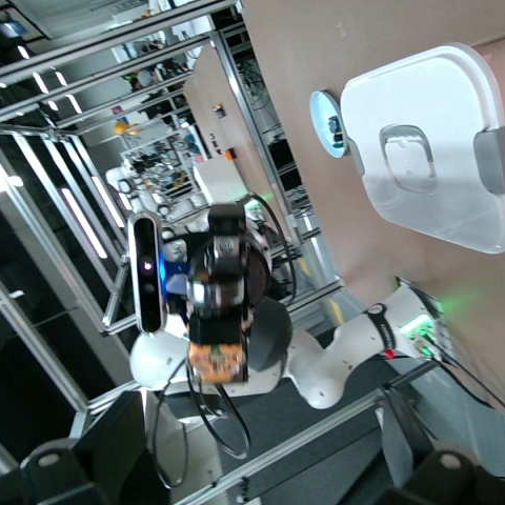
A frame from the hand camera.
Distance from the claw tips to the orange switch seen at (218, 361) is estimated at 21.3 cm.
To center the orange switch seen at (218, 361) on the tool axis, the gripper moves 5.6 cm to the left and 6.0 cm down.
